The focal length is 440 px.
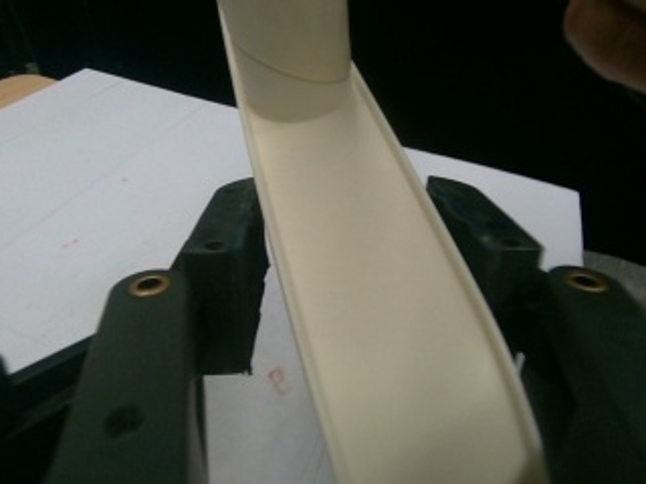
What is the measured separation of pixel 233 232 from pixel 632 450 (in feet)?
0.23

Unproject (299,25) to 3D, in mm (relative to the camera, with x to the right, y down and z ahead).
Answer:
(-6, -57, 116)

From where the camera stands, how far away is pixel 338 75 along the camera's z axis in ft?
0.43

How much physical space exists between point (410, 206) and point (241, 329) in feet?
0.15

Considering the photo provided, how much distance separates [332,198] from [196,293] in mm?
37

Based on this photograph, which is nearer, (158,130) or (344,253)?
(344,253)

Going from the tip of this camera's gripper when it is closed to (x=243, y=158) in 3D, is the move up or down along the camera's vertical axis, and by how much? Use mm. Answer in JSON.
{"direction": "up", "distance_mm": 66}

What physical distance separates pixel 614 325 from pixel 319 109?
0.09 m

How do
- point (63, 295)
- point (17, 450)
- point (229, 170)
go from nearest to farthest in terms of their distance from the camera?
point (17, 450) → point (63, 295) → point (229, 170)

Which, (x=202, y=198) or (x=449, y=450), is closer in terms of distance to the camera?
(x=449, y=450)

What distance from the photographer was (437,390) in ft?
0.24

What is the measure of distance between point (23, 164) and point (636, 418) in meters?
0.40

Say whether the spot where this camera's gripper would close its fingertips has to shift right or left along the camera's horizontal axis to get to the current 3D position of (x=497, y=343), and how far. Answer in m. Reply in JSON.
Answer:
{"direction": "right", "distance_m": 0.026}

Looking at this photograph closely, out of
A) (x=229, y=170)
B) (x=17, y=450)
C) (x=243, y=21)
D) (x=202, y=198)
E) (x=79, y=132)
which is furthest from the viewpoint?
(x=79, y=132)

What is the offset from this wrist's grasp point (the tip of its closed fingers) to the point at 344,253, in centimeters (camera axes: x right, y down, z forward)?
(0.0, 0.7, -1.7)

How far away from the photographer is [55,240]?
0.914ft

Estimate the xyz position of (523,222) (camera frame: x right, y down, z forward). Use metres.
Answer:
(0.152, -0.015, 0.331)

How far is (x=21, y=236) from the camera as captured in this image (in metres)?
0.28

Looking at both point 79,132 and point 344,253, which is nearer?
point 344,253

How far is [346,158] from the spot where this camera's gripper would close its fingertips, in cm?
1.7

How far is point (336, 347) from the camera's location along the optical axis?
0.256ft

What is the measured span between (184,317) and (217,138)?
34.6 cm

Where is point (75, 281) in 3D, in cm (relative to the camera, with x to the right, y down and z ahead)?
(-14.5, 2.3, 25.5)

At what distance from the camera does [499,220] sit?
0.09 m

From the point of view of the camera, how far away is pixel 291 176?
0.11m

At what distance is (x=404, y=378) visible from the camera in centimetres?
7.4

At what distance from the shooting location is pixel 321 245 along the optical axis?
0.09 meters
